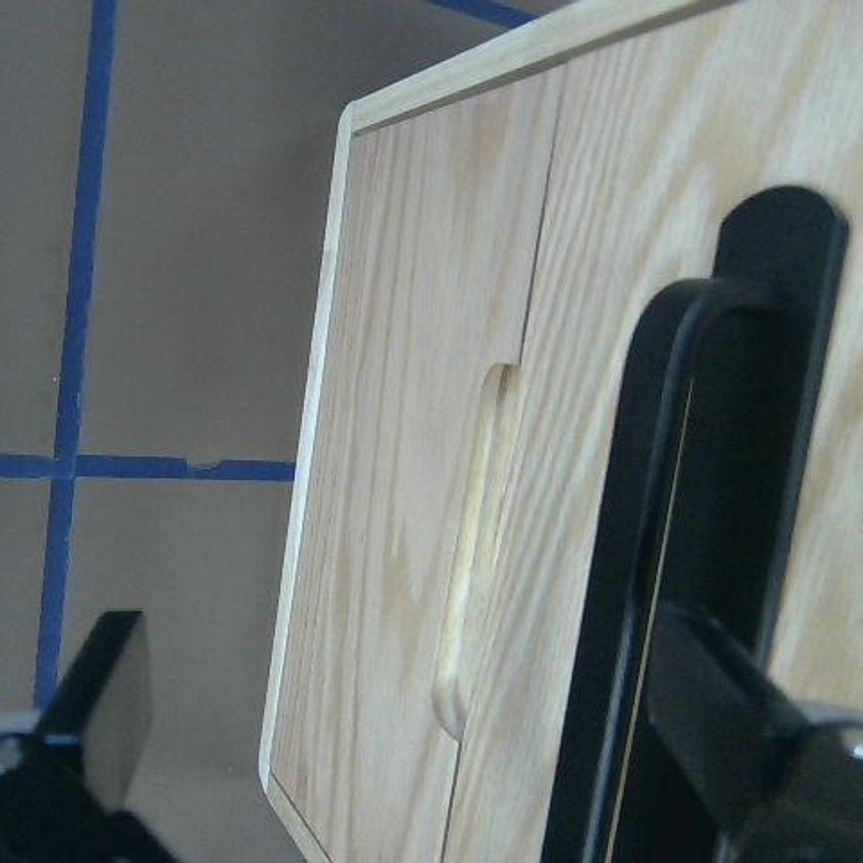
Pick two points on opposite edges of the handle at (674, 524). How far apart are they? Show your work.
Actual span ≈ 3.9 cm
Edge pixels: (601, 511), (788, 546)
Span in pixels = √((788 - 601)² + (546 - 511)²) = 190 px
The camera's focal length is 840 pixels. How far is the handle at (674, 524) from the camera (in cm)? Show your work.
Depth = focal length · actual span / span in pixels = 840 · 3.9 / 190 = 17.2 cm
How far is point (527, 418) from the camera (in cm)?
25.2
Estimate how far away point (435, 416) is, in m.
0.300
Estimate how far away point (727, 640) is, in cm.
12.9
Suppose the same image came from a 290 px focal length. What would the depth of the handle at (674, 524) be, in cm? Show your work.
Depth = focal length · actual span / span in pixels = 290 · 3.9 / 190 = 6.0 cm
